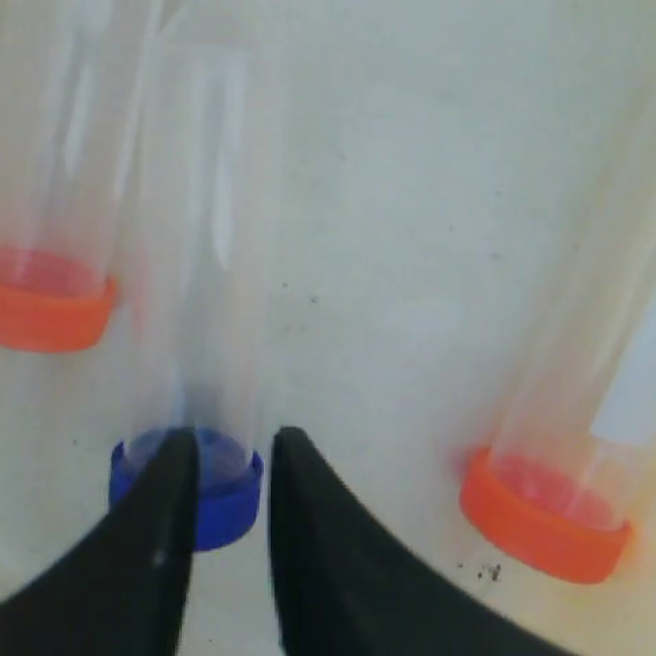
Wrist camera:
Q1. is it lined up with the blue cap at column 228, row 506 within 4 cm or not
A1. Yes

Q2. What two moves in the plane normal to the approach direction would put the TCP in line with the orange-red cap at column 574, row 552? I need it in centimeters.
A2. Right by 7.0 cm, down by 2.7 cm

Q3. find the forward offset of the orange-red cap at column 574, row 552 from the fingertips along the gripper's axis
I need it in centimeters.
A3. About 1.2 cm

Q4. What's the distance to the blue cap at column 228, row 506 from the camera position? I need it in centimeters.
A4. About 14.1 cm

